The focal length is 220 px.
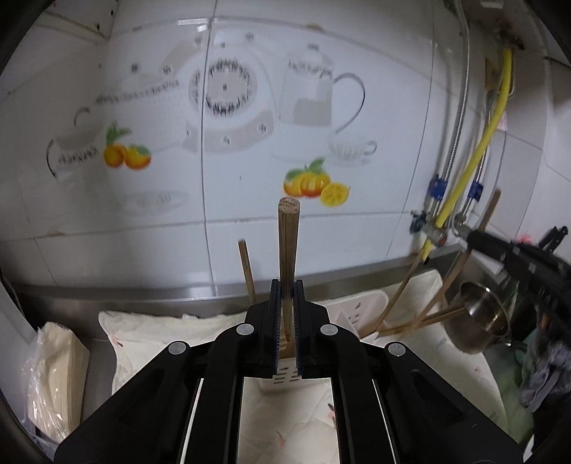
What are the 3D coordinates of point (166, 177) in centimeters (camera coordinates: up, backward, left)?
(6.0, -22.0, 13.9)

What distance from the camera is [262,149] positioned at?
23.9 centimetres

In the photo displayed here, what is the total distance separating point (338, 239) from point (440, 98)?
31.4 cm

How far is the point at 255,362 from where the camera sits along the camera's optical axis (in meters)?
0.067

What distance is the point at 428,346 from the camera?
0.346 metres

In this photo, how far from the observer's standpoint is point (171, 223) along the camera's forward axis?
0.822 feet

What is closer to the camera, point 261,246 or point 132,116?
point 132,116

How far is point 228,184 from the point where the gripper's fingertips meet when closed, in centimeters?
16.4

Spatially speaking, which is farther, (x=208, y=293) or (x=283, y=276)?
(x=208, y=293)

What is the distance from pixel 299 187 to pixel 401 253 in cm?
29.2

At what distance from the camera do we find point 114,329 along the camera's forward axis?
0.245 metres

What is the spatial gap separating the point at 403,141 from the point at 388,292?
0.302 metres

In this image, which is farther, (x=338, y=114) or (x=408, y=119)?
(x=408, y=119)

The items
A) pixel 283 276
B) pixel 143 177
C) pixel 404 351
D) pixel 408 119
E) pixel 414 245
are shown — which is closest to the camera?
pixel 404 351

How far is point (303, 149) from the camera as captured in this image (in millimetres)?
253

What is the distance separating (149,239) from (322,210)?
242 millimetres

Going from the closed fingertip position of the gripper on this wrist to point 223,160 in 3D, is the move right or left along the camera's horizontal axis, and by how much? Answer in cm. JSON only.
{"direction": "left", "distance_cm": 7.2}

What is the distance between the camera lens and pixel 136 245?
0.813 ft

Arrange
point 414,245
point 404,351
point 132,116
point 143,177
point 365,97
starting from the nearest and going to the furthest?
1. point 404,351
2. point 132,116
3. point 143,177
4. point 365,97
5. point 414,245

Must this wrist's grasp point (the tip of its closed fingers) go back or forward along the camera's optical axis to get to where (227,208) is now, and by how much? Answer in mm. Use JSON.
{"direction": "forward", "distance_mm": 135}

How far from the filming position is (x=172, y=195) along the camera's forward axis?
0.234 metres

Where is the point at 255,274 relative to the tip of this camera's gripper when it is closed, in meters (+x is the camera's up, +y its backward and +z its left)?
(-0.033, -0.203, 0.049)

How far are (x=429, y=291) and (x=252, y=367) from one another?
56.1cm

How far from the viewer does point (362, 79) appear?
220 millimetres

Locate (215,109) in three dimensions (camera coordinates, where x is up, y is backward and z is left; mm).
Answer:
(129, -199, 76)

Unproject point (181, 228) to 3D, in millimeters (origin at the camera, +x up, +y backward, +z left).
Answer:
(3, -259, 136)

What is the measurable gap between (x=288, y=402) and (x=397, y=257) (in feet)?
1.155
